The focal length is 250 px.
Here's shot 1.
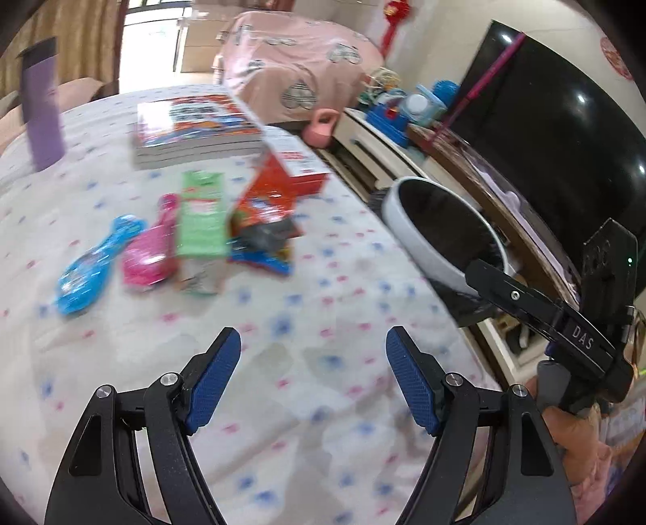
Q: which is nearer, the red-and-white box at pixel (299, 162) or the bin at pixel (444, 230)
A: The red-and-white box, it seems.
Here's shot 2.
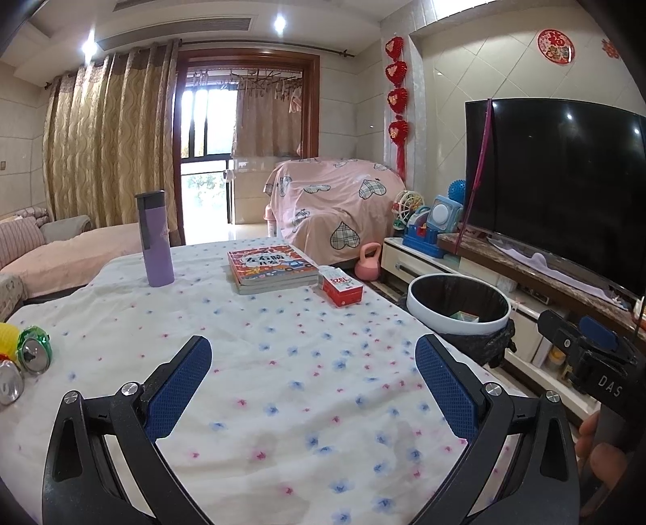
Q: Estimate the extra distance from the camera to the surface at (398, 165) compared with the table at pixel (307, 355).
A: Approximately 1.376 m.
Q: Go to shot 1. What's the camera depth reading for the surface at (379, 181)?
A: Close to 1.128 m.
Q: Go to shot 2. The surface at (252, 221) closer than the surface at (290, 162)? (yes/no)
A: No
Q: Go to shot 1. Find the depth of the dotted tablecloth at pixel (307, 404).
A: Looks like 0.141 m.
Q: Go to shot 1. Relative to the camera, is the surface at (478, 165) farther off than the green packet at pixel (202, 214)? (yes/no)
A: Yes
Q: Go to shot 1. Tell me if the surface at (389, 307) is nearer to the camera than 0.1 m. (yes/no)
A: No
